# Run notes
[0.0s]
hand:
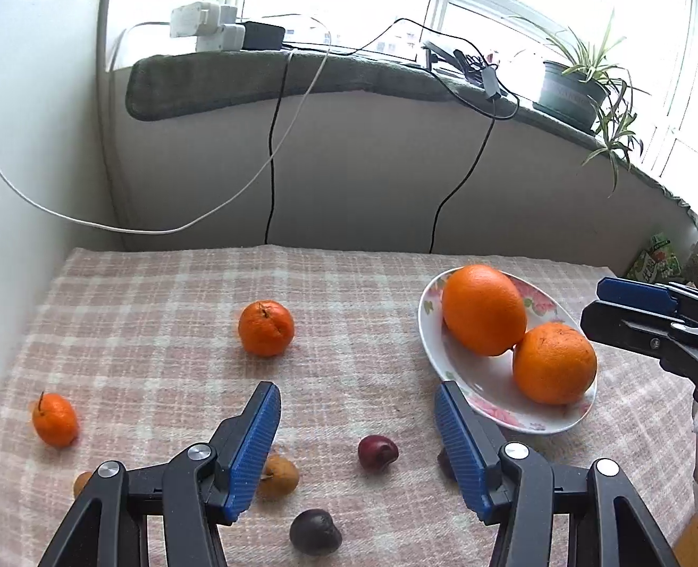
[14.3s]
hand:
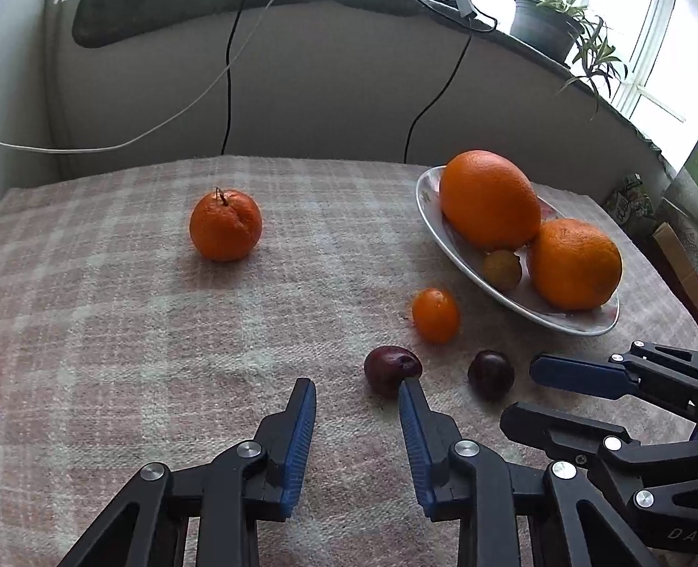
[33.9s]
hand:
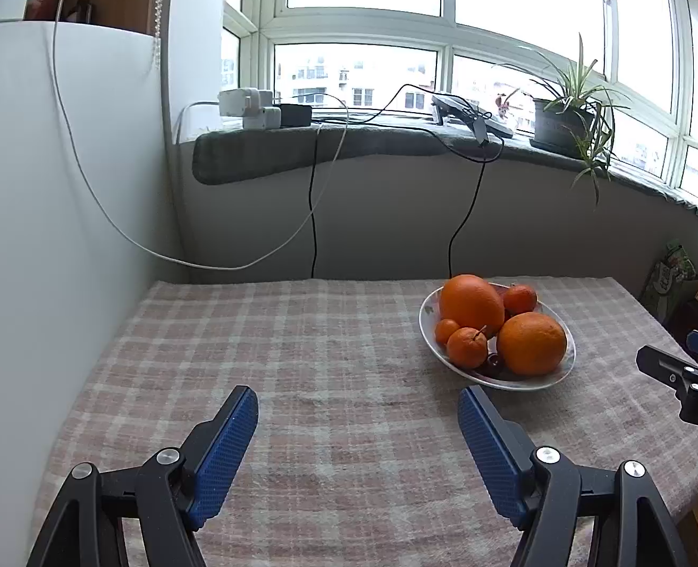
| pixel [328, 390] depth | 28.7 cm |
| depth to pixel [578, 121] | 43.2 cm |
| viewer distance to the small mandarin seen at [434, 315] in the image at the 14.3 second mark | 15.7 cm |
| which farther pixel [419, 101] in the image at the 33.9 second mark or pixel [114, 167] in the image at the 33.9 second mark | Pixel [419, 101] in the image at the 33.9 second mark |
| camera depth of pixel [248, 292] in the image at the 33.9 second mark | 42.3 cm |
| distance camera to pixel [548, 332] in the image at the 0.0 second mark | 21.4 cm |
